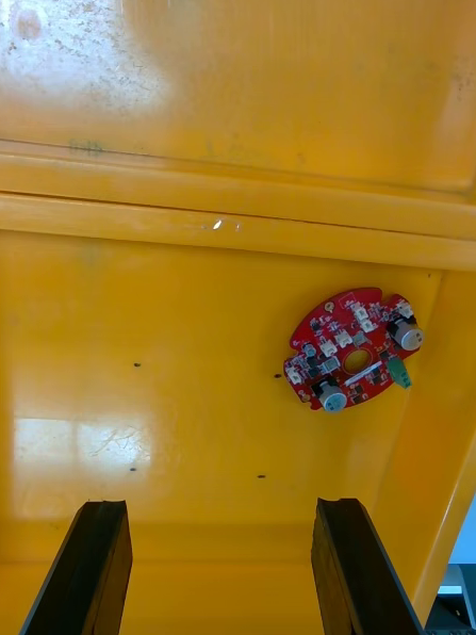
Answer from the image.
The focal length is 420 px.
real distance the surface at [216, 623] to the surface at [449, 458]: 205mm
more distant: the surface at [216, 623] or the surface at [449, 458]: The surface at [216, 623]
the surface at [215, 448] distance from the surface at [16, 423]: 138mm
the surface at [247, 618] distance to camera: 310mm
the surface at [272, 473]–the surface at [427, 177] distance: 230mm
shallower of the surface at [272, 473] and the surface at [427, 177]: The surface at [427, 177]
